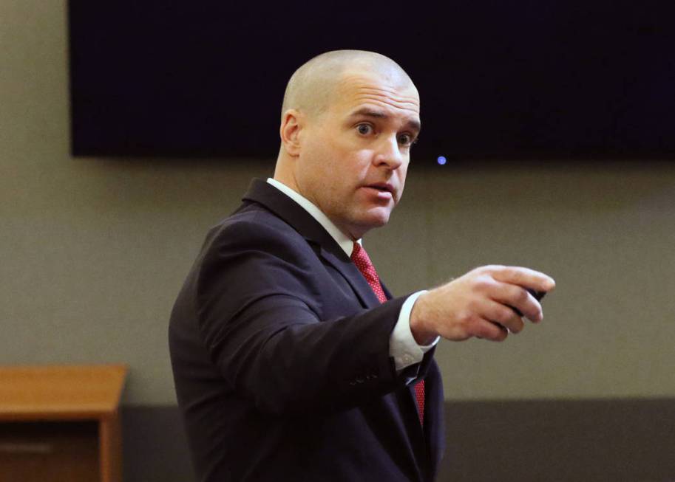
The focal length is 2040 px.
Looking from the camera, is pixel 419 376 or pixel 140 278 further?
pixel 140 278

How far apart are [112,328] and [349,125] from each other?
12.3 ft

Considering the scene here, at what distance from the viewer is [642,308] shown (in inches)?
285

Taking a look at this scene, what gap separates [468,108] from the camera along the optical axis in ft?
22.3

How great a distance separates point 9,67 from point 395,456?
13.4ft

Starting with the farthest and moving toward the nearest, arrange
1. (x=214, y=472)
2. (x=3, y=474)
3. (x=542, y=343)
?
(x=542, y=343) → (x=3, y=474) → (x=214, y=472)

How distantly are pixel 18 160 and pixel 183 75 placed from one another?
0.62 m

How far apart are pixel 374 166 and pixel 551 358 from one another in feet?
13.3

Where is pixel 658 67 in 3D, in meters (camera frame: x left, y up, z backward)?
(-1.09, 0.59, -6.93)

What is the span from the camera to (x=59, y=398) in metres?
6.05

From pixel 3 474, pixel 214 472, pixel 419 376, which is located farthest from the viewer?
pixel 3 474

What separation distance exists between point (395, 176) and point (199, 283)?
68 centimetres

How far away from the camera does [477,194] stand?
7.05m

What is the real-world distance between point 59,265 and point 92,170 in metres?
0.33

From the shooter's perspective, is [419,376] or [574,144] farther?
[574,144]

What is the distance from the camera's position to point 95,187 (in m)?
6.79

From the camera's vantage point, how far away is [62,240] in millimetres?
6781

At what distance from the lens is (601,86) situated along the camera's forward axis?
6.87 m

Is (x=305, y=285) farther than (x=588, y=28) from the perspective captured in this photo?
No

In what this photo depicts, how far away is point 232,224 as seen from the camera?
2711 millimetres

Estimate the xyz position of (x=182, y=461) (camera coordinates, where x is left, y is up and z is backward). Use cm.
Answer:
(52, -75, -692)

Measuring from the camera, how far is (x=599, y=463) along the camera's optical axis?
721 cm

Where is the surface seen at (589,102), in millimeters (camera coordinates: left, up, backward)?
(-848, 465, -6871)
